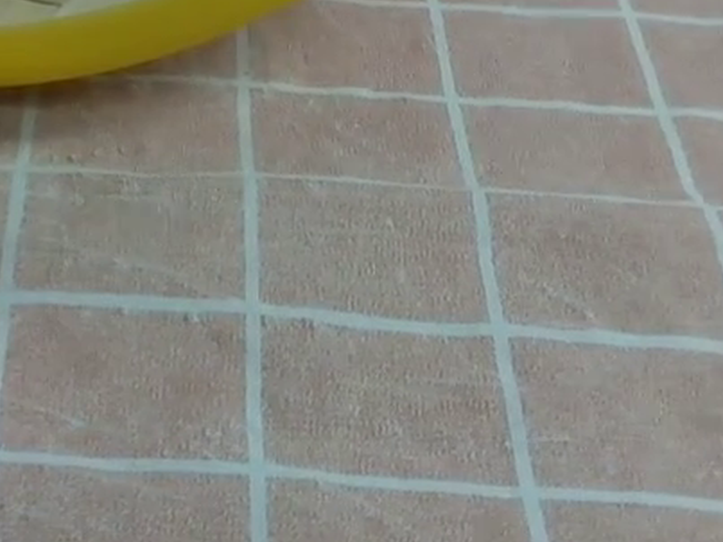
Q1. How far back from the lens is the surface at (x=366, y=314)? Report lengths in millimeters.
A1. Roughly 319 mm.

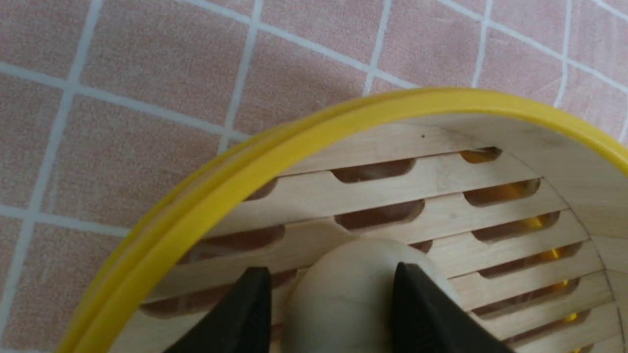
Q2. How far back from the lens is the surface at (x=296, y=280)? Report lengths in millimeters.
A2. Roughly 129 mm.

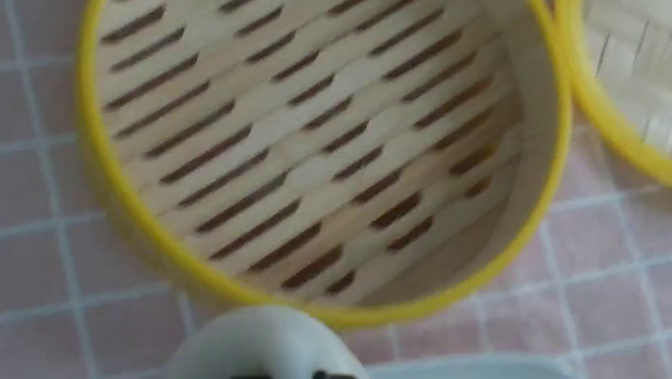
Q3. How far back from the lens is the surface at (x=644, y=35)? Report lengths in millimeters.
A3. Roughly 500 mm.

